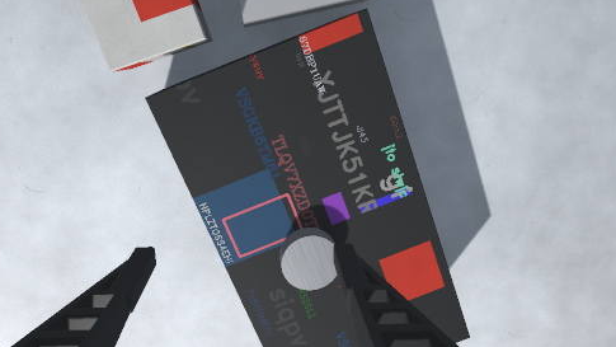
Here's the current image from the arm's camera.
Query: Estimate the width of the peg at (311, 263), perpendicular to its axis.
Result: 2.9 centimeters
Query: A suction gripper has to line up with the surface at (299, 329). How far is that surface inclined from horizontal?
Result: 0°
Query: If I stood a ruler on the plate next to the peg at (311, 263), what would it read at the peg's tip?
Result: 0.9 centimeters
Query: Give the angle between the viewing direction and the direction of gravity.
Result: 20°
